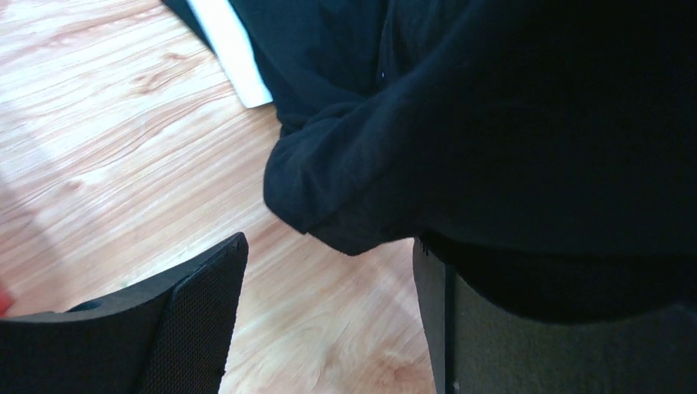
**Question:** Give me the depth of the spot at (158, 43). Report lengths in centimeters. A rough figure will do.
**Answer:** approximately 32cm

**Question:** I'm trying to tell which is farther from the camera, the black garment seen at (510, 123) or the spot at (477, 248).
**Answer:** the spot at (477, 248)

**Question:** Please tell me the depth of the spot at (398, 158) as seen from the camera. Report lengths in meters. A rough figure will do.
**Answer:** approximately 0.08m

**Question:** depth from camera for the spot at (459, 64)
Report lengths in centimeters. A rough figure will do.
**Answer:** approximately 7cm

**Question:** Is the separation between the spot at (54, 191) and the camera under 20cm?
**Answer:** nope

